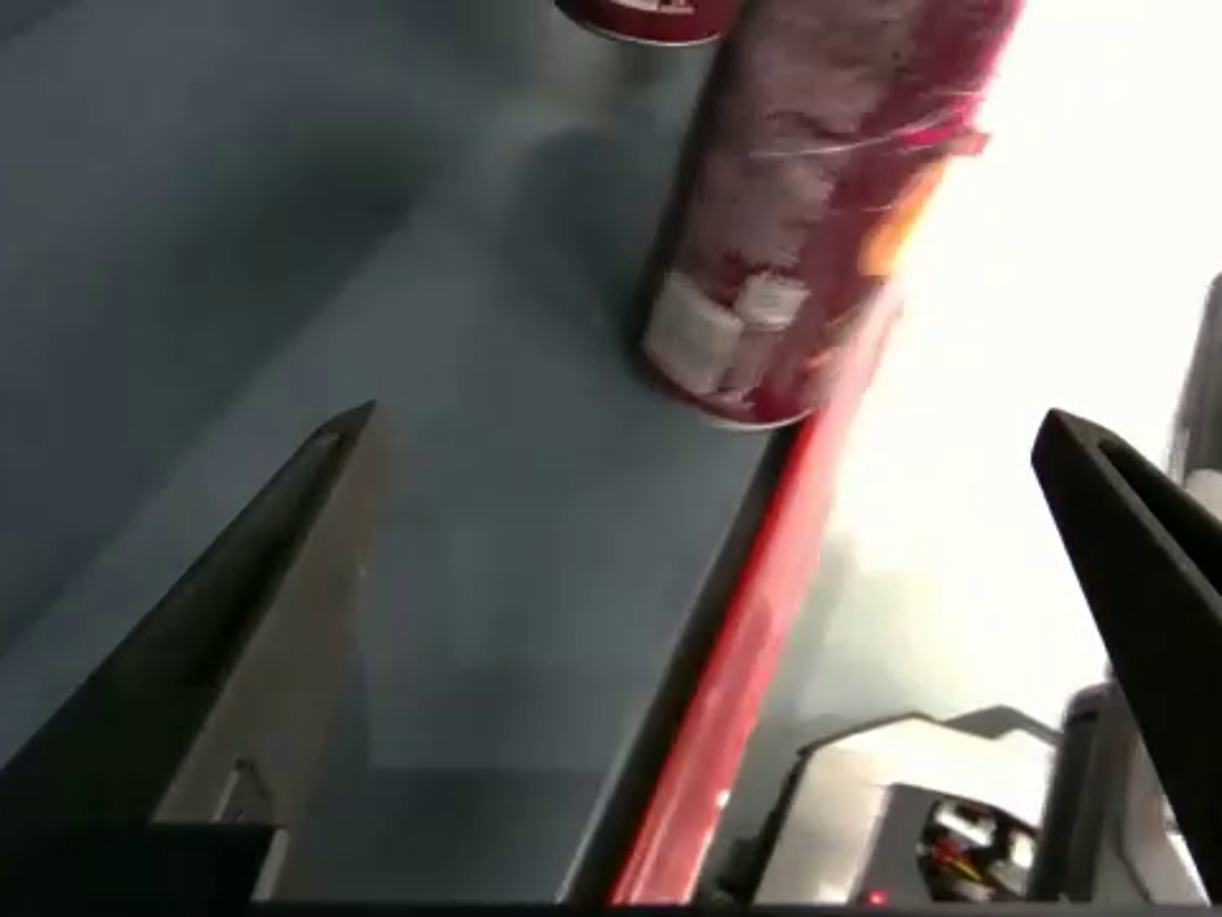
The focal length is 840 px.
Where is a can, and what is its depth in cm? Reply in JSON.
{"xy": [836, 113], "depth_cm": 16.4}
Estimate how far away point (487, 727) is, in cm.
19.5
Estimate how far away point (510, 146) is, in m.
0.30
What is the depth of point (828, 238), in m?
0.19
